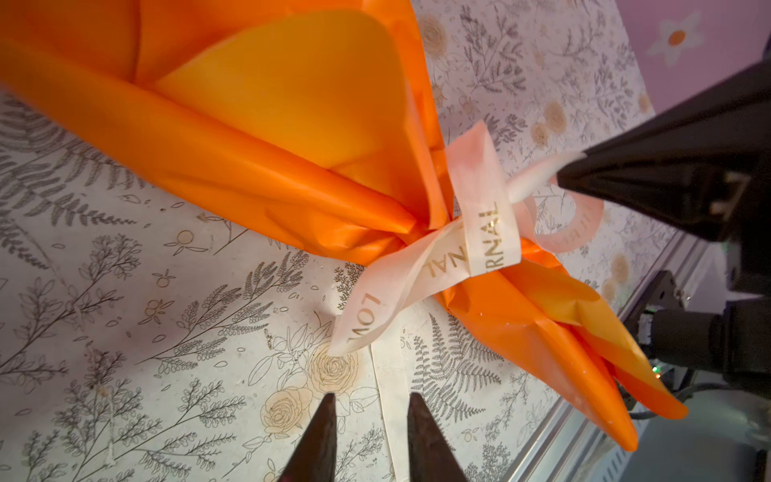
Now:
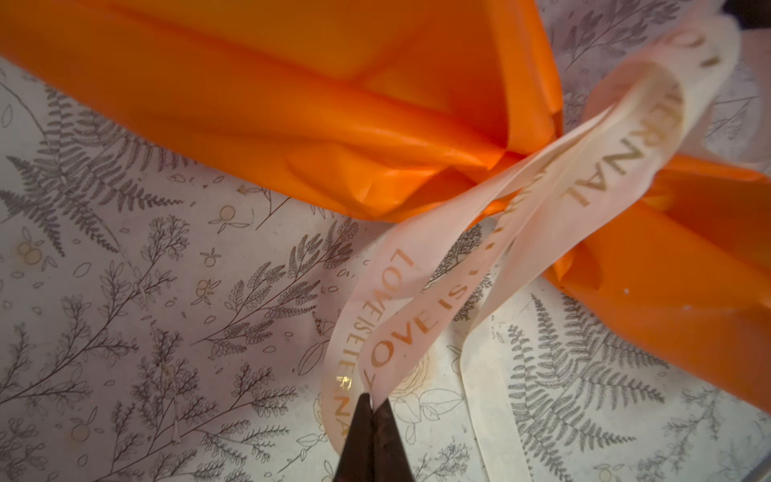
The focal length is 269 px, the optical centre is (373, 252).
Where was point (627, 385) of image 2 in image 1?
[482, 374]
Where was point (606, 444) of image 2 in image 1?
[469, 415]
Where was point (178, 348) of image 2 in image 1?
[119, 369]
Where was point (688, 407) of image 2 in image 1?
[512, 385]
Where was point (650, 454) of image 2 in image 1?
[492, 418]
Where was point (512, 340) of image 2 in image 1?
[416, 347]
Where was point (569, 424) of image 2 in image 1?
[448, 404]
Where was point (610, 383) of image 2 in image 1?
[472, 373]
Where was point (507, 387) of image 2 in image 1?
[411, 381]
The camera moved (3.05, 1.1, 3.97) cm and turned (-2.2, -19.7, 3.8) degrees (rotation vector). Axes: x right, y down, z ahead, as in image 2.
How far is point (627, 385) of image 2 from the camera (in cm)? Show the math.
In image 1: (482, 374)
Lens distortion: small, but non-square pixels can throw off triangulation
Estimated depth ~ 16.4 cm
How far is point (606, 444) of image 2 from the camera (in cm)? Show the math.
In image 1: (469, 415)
Lens distortion: small, but non-square pixels can throw off triangulation
Estimated depth ~ 16.2 cm
